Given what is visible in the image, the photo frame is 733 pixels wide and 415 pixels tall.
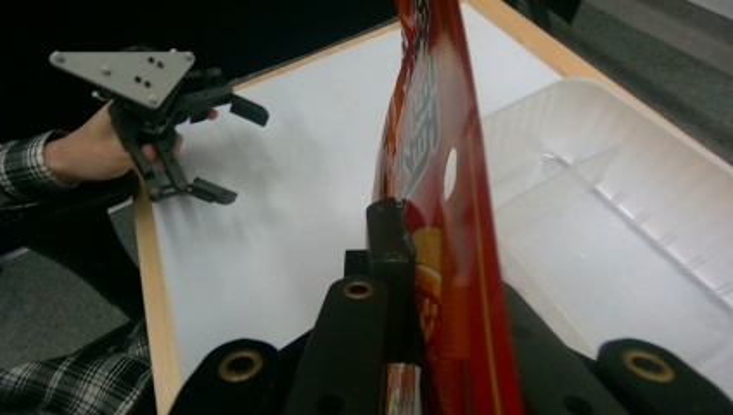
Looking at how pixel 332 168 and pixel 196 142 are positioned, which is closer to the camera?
pixel 332 168

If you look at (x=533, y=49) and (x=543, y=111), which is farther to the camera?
(x=533, y=49)

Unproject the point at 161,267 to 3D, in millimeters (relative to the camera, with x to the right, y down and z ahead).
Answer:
(-211, 62, 387)

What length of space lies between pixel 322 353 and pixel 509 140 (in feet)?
1.09

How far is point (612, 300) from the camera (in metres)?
0.31

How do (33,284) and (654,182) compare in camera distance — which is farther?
(33,284)

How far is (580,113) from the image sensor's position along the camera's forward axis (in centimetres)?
34.3

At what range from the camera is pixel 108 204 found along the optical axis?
42.1 centimetres

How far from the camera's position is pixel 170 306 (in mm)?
360

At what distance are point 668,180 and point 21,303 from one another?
166.6cm

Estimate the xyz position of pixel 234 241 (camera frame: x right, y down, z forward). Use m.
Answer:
(-0.135, 0.035, 0.386)

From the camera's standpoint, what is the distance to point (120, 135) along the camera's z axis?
0.33 m

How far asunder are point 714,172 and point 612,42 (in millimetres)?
1442

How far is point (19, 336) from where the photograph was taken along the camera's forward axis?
3.772 feet

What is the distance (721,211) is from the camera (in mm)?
270

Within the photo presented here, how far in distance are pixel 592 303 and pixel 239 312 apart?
0.31 meters

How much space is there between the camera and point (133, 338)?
0.47m

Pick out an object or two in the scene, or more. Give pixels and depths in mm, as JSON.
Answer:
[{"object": "white tray", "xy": [624, 215], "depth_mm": 342}]
